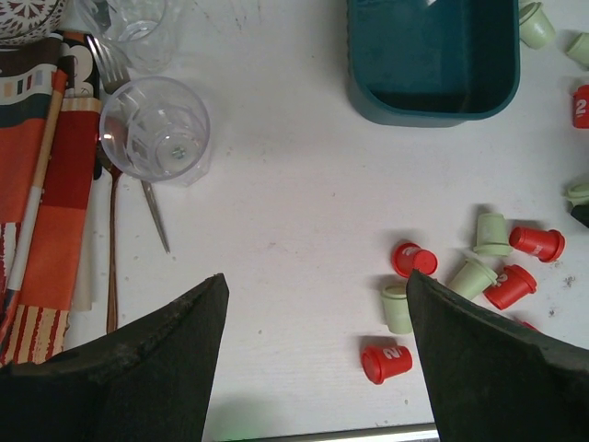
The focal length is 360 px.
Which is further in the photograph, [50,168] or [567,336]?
[567,336]

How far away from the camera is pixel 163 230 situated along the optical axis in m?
0.364

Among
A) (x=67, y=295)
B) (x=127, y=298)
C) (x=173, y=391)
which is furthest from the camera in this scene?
(x=127, y=298)

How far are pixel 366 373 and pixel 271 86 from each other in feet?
1.030

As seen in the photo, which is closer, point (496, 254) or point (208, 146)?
point (208, 146)

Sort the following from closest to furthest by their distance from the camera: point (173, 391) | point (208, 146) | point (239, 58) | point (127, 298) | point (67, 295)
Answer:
point (173, 391) → point (208, 146) → point (67, 295) → point (127, 298) → point (239, 58)

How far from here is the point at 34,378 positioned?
5.0 cm

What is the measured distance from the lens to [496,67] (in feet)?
1.186

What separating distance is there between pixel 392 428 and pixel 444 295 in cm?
33.1

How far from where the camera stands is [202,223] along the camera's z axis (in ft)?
1.210

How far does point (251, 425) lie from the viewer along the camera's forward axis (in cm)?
36.1

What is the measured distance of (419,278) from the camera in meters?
0.128

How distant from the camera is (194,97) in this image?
0.288 metres

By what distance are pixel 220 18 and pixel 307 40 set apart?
0.096m

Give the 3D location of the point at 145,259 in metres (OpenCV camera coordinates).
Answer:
(-0.150, 0.037, 0.361)

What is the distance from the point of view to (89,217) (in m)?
0.353

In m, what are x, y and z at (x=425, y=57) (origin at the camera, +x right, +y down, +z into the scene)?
(0.146, -0.184, 0.400)

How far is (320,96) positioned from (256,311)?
0.238m

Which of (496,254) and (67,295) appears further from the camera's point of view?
(496,254)

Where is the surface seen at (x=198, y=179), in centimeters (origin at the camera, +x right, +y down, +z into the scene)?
(-9.9, -4.4, 36.7)

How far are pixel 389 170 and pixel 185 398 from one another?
1.101 ft

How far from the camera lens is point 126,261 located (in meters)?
0.359

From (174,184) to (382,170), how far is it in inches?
8.63
